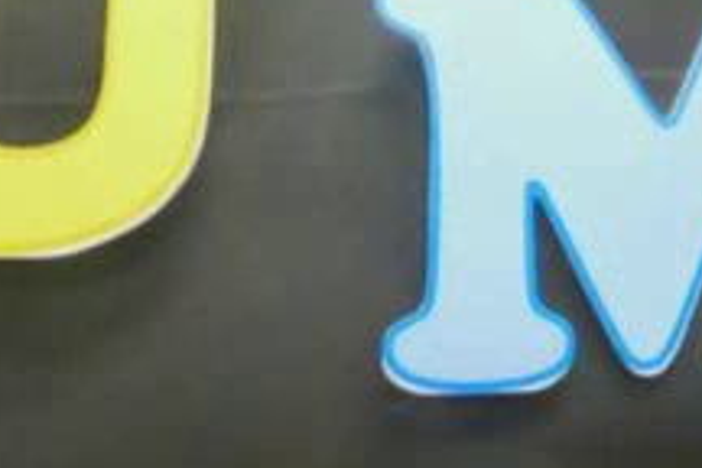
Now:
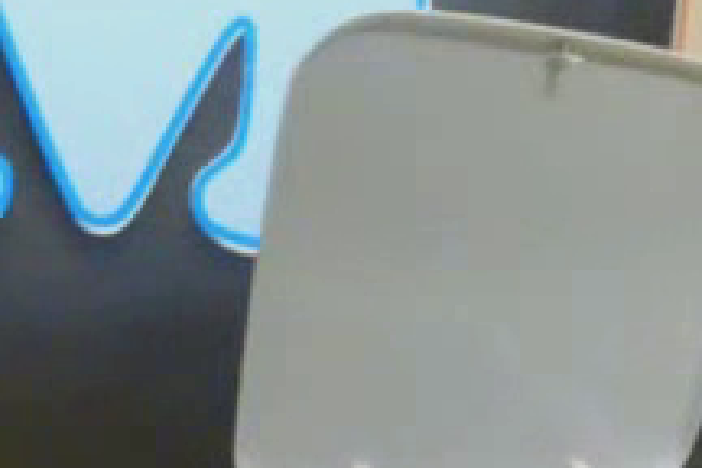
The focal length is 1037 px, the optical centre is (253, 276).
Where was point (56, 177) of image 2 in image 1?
[608, 331]
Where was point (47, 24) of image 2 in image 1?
[586, 206]
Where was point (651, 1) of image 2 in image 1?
out of view
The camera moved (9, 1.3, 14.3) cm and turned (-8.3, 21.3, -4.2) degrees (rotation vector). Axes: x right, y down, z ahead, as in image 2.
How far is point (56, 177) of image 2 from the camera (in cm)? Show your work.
Match in image 1: (608, 331)
Lens distortion: too large to triangulate
Depth by eye ~ 58.1 cm
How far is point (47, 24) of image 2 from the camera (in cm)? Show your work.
Match in image 1: (586, 206)
Lens distortion: too large to triangulate
Depth by eye ~ 56.2 cm
